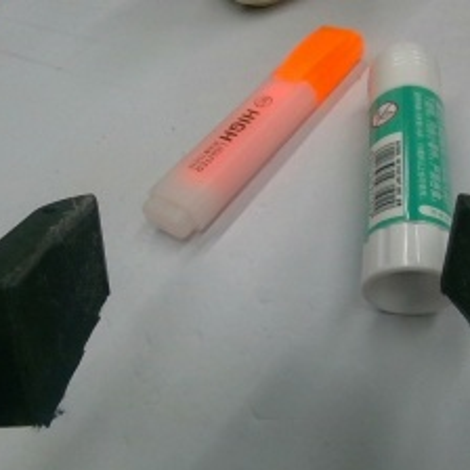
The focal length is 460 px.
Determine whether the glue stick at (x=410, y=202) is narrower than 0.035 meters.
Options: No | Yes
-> Yes
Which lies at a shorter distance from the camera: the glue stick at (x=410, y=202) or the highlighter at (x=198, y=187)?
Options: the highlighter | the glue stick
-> the glue stick
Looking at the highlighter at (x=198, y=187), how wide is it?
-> 0.023 meters
